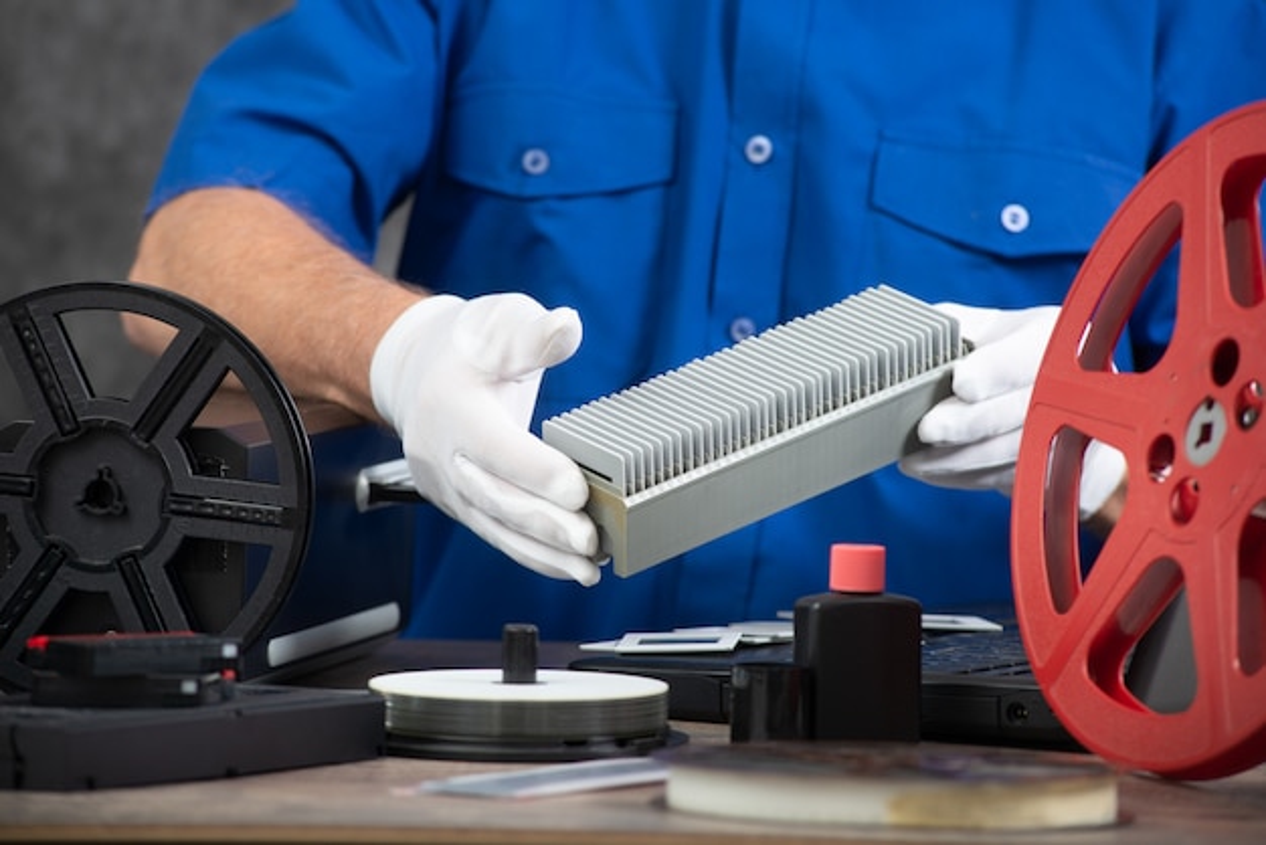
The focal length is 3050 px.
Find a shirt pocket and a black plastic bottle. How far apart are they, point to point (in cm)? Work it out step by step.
Shirt pocket: at (1000, 195), depth ≈ 187.6 cm
Black plastic bottle: at (860, 651), depth ≈ 121.4 cm
Difference in the image plane ≈ 26.8 cm
Depth difference = 187.6 - 121.4 = 66.2 cm
Total distance = √(difference in the image plane² + depth difference²) = √(26.8² + 66.2²) = 71.4 cm
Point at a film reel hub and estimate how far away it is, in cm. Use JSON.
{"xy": [100, 492], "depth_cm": 133.4}
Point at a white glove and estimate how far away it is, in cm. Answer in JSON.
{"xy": [488, 423], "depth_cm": 144.9}
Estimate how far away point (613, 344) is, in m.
1.88
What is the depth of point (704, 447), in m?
1.31
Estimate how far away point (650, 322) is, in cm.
188.6
